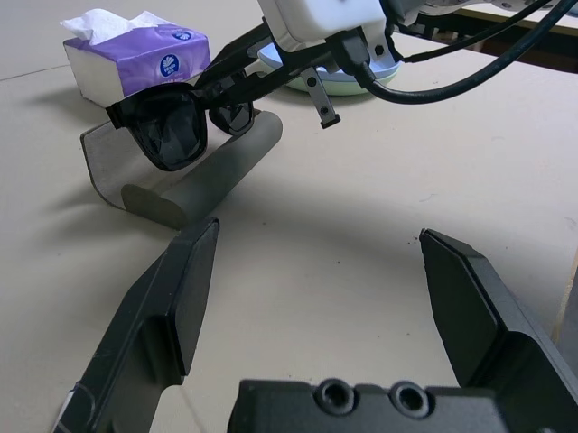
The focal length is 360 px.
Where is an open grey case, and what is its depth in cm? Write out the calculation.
Pixel: (194, 176)
Endpoints: (90, 180), (254, 166)
Apparent size = sqrt((254 - 90)^2 + (180 - 166)^2) = 165 px
Real size ≈ 13.3 cm
Distance from the camera = focal length * real size / apparent size = 360 * 13.3 / 165 = 29.0 cm
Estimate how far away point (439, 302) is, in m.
0.108
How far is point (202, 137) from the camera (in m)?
0.266
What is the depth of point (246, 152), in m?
0.312
